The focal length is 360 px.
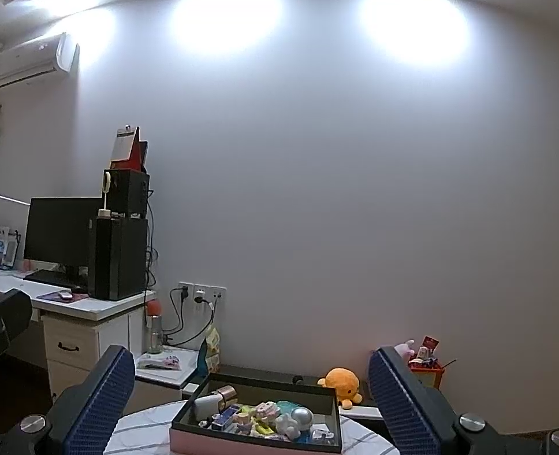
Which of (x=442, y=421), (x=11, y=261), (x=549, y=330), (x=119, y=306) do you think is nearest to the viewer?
(x=442, y=421)

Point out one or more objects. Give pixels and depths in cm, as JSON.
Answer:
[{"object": "pink tray", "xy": [257, 452], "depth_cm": 47.1}, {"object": "silver ball", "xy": [301, 415], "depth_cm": 56.2}]

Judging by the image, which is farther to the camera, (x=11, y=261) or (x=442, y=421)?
(x=11, y=261)

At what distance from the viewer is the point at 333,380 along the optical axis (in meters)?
1.34

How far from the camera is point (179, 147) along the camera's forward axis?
1.75 metres

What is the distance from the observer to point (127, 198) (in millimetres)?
1472

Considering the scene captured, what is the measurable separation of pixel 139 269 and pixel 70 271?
1.529 ft

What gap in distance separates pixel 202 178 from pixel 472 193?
1346 millimetres

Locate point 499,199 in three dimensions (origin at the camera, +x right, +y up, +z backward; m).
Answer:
(1.131, 0.164, -1.573)

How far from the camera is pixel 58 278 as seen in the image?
1611 mm

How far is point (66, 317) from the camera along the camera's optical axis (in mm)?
1203

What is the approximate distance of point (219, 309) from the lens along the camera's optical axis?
169.1cm

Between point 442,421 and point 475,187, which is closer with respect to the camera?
point 442,421

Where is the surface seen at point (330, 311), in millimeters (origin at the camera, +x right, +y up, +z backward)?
(244, -393, -1637)

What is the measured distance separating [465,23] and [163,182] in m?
1.95

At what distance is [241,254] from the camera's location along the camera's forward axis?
1.69m

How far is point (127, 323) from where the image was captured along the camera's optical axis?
56.65 inches

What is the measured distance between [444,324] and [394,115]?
3.427ft
